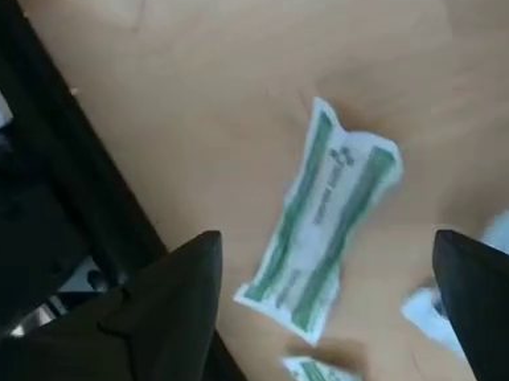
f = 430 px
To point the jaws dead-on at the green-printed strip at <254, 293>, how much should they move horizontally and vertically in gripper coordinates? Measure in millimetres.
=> left by 22 millimetres, then down by 42 millimetres
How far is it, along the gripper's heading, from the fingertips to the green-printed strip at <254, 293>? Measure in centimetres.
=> about 3.7 centimetres
